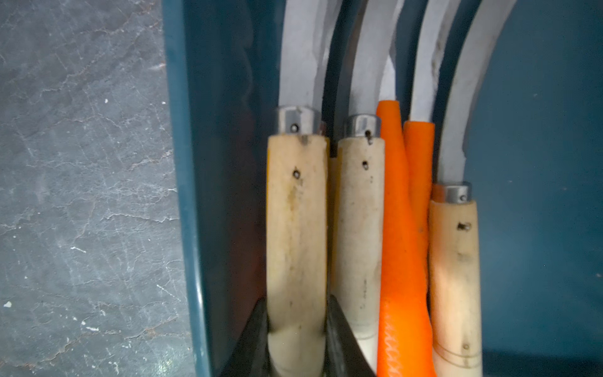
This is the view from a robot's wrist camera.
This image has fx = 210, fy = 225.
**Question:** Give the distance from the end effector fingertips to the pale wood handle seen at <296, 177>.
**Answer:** I'd put it at 61 mm.

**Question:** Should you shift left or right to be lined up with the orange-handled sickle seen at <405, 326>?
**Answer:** The answer is right.

